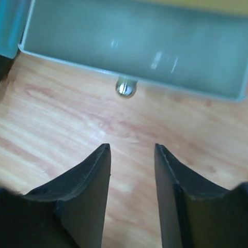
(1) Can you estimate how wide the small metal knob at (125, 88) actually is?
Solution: 2.1 cm.
